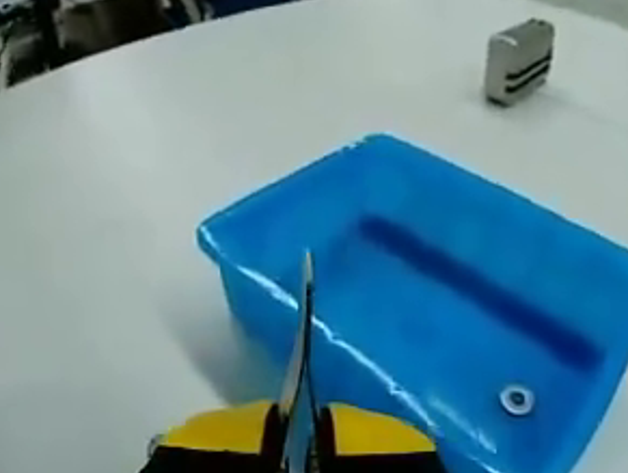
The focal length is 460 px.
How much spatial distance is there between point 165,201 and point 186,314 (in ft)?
0.34

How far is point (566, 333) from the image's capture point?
0.19m

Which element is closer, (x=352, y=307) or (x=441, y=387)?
(x=441, y=387)

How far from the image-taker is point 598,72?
0.49m

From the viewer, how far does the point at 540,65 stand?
16.03 inches

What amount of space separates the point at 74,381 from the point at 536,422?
0.20 meters

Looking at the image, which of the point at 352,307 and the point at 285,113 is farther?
the point at 285,113

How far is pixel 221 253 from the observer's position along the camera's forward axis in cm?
17.7

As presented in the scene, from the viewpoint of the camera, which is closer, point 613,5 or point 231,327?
point 231,327

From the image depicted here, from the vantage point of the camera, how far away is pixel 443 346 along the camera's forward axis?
0.647 feet

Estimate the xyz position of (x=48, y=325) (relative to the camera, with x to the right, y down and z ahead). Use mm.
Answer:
(-140, 51, 211)

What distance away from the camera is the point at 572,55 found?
53.7 centimetres

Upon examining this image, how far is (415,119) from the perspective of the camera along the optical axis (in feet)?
1.24

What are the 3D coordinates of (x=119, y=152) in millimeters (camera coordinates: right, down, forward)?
(-161, -67, 351)

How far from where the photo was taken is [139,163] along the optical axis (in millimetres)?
335

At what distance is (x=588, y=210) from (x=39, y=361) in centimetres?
34.0

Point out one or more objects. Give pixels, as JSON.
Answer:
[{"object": "tweezers", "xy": [303, 333]}]

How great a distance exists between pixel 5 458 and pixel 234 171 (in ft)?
0.78
